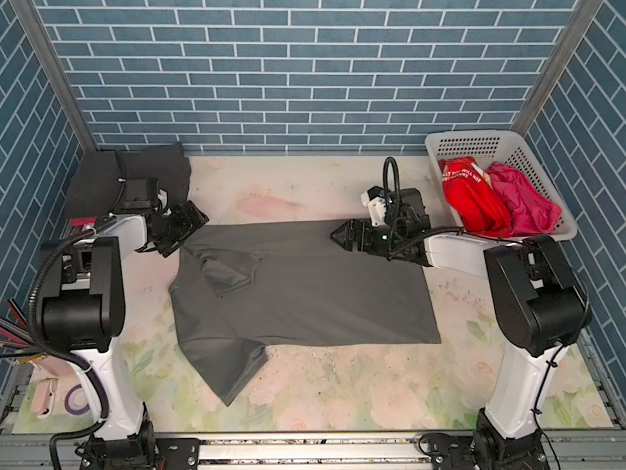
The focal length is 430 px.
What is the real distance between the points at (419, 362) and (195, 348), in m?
0.46
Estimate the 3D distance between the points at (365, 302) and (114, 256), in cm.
57.7
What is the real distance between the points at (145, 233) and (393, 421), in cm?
56.9
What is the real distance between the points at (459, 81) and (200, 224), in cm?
72.8
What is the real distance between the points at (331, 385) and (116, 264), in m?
0.50
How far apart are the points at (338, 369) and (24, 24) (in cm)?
98.2
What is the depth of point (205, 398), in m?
0.82
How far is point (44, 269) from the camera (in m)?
0.48
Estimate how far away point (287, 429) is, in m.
0.79
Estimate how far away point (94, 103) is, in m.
1.13
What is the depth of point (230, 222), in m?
1.09
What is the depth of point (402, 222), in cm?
81.8
